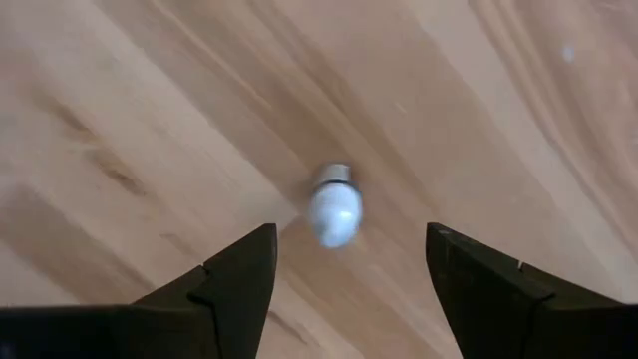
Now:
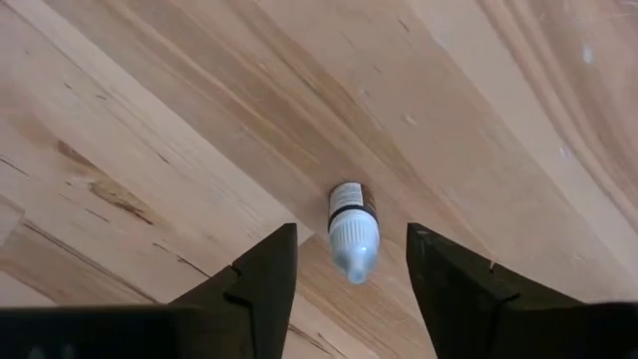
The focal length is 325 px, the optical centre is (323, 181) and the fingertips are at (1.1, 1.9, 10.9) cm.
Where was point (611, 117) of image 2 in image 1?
[591, 117]
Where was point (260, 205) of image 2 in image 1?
[248, 182]
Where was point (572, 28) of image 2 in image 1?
[553, 26]
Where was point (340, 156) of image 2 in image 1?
[329, 137]
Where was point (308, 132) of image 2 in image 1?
[300, 112]
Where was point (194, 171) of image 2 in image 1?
[188, 143]
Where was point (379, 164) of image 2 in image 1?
[367, 147]
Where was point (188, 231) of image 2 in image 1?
[176, 204]
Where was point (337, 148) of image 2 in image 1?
[327, 129]
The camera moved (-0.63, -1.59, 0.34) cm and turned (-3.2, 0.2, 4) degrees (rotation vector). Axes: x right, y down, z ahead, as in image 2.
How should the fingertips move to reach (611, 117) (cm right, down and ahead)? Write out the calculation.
Same point in image 1: (591, 117)
Lens distortion: small
Corrected for the turn = (591, 117) rotated by (3.2, -0.2, -4) degrees = (587, 79)
Shift in y = 79 - 117 = -38 px
Pixels from centre = 79 - 181 = -102 px
Depth = (focal length · move down - pixels from centre · move ahead) / shift = (325 · (-1.59) - (-102) · 0.34) / (-38) = (-516.75 - (-34.68)) / (-38) = -482.07 / (-38) = 12.7 cm
Right of the camera = (x - centre x) · depth / focal length = (611 - 323) · 12.7 / 325 = 11.3 cm
Down from the camera = (y - centre y) · depth / focal length = (117 - 181) · 12.7 / 325 = -2.5 cm
From the fingertips = (right, down, depth) - fingertips = (11.3, -2.5, 12.7) - (1.1, 1.9, 10.9) = (10.2, -4.4, 1.8) cm
Between the fingers? no
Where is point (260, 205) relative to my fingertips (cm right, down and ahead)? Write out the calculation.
Same point in image 1: (248, 182)
Lens distortion: small
Corrected for the turn = (248, 182) rotated by (3.2, -0.2, -4) degrees = (246, 169)
Shift in y = 169 - 205 = -36 px
Pixels from centre = 169 - 181 = -12 px
Depth = (focal length · move down - pixels from centre · move ahead) / shift = (325 · (-1.59) - (-12) · 0.34) / (-36) = (-516.75 - (-4.08)) / (-36) = -512.67 / (-36) = 14.2 cm
Right of the camera = (x - centre x) · depth / focal length = (260 - 323) · 14.2 / 325 = -2.8 cm
Down from the camera = (y - centre y) · depth / focal length = (205 - 181) · 14.2 / 325 = 1.0 cm
From the fingertips = (right, down, depth) - fingertips = (-2.8, 1.0, 14.2) - (1.1, 1.9, 10.9) = (-3.9, -0.9, 3.3) cm
Between the fingers? no
